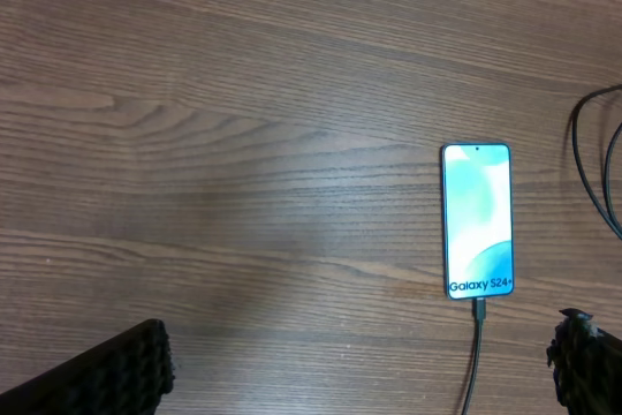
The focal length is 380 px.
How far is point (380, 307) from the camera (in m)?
0.37
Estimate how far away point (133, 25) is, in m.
0.32
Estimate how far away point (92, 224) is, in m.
0.32
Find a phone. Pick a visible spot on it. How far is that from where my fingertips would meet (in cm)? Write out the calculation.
Where the fingertips would meet: at (347, 341), depth ≈ 9.5 cm
Phone: at (477, 163), depth ≈ 38.2 cm
Forward = object depth - fingertip depth = 38.2 - 9.5 = 28.7 cm
Right of the fingertips ≈ 13.0 cm
Down from the fingertips ≈ -8.0 cm
Straight-line distance = √(forward² + right² + down²) = √(28.7² + 13.0² + (-8.0)²) = 32.5 cm
